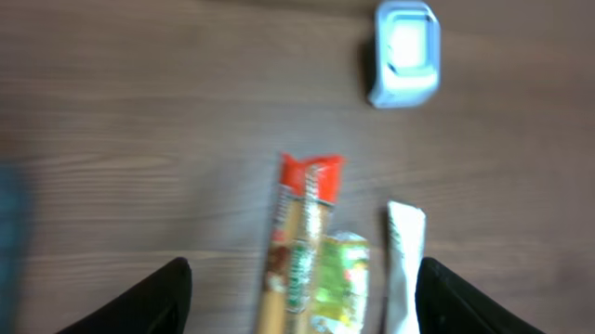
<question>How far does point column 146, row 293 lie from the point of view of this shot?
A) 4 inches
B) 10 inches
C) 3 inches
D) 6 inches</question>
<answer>C</answer>
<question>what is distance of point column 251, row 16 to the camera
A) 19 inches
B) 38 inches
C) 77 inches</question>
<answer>A</answer>
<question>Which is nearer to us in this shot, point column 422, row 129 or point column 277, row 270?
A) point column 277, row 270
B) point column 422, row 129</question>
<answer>A</answer>
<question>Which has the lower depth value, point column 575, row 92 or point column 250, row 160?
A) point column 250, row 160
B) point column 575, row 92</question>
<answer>A</answer>
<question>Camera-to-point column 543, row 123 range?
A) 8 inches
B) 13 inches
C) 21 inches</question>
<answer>C</answer>
